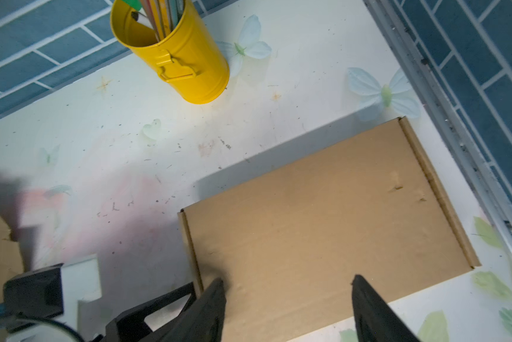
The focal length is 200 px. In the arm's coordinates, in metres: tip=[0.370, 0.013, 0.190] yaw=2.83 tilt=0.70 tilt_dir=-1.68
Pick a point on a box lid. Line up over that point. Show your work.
Box lid: at (319, 217)
Going straight down, the gripper lands at: (302, 249)
Error right in the image ≈ 0.019 m
Error up in the image ≈ 0.031 m
Image right, in the arm's axes = (cos(yaw), sin(yaw)) = (cos(2.83), sin(2.83)) = (-0.952, 0.307)
Image up, in the arm's axes = (-sin(yaw), cos(yaw)) = (-0.307, -0.952)
Move = error right · image right + error up · image up = 0.019 · (-0.952, 0.307) + 0.031 · (-0.307, -0.952) = (-0.028, -0.024) m
Target = tip + move = (0.370, 0.013) + (-0.028, -0.024) = (0.342, -0.011) m
Length of the move = √((-0.028)² + (-0.024)²) = 0.037 m
Already lined up (within 0.02 m)? 0.037 ≥ 0.02, so no
